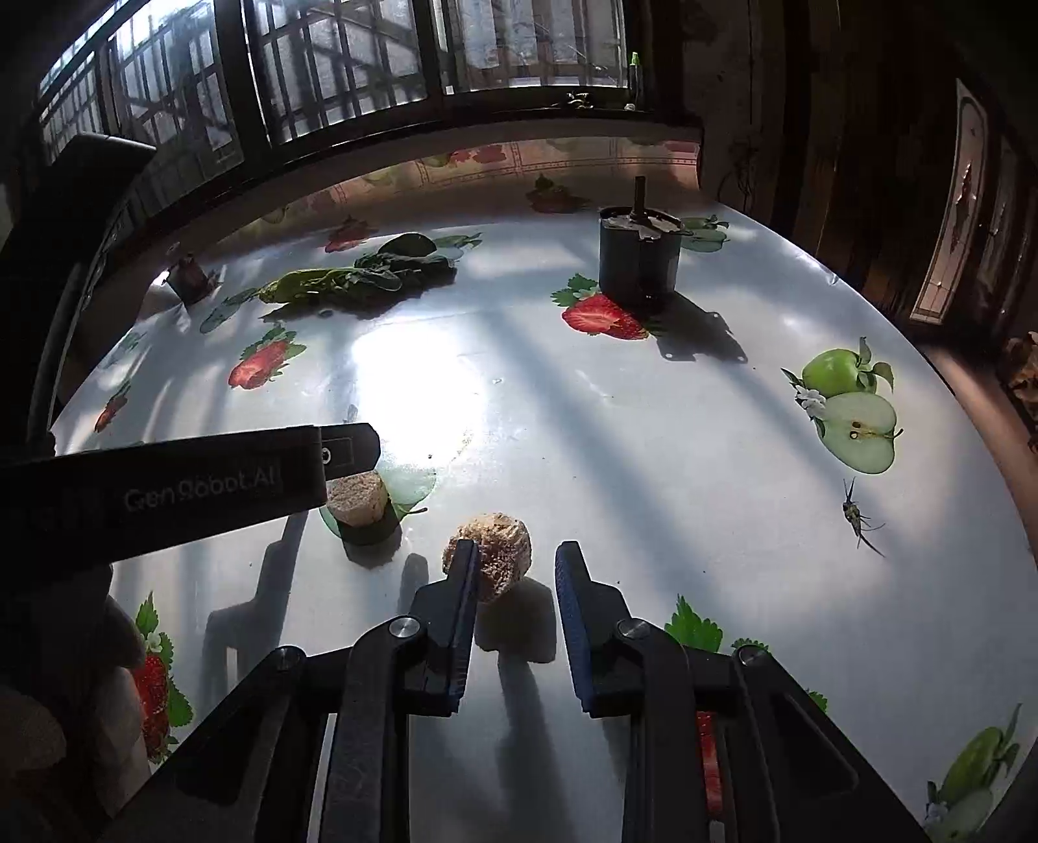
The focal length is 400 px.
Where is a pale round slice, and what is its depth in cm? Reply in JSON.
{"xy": [358, 498], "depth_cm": 15.2}
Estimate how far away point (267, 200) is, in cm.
84.9
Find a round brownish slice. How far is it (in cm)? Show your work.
Location: (503, 537)
Opposite edges: (460, 527), (521, 578)
Size in pixels = √((521 − 460)² + (578 − 527)²) = 80 px
Physical size ≈ 2.6 cm
Distance = focal length × physical size ÷ size in pixels = 400 × 2.6 ÷ 80 = 13.0 cm
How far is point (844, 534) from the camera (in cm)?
13.1
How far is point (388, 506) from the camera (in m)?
0.17
